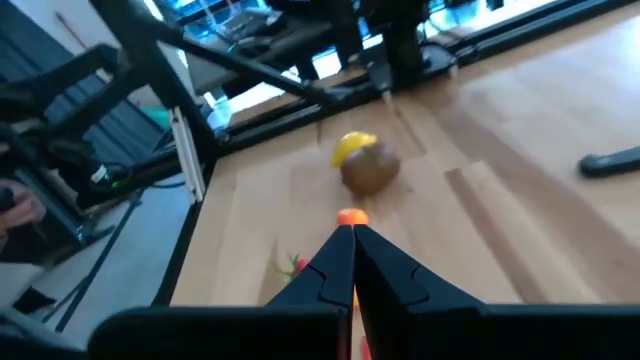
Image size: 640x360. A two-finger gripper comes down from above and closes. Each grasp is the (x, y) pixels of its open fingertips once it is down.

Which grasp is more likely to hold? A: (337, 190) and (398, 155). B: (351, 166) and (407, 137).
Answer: A

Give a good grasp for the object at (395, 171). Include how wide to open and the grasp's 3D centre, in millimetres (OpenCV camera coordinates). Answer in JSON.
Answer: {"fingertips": [[333, 188], [399, 152]], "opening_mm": 88, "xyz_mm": [46, -12, 371]}

